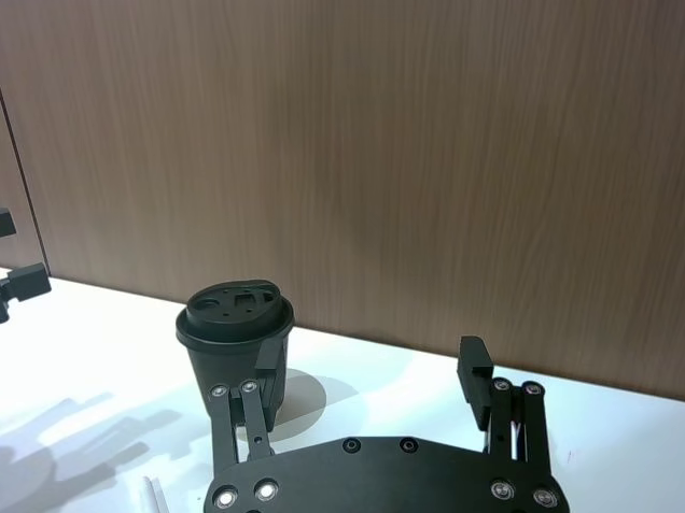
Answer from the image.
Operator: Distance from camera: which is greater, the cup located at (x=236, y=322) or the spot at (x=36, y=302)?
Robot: the spot at (x=36, y=302)
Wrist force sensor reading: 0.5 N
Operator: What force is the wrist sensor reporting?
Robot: 0.5 N
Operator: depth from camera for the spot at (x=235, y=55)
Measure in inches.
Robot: about 16.0 in
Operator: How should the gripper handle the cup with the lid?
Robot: Keep it upright and grip its sides gently so it isn't crushed and the lid stays on.
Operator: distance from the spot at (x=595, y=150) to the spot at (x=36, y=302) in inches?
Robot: about 26.2 in
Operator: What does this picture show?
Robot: A black robot gripper is open over a white table, with a dark lidded cup by its left finger and a brown wood-grain panel behind.
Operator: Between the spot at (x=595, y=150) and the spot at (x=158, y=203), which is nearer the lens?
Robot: the spot at (x=595, y=150)
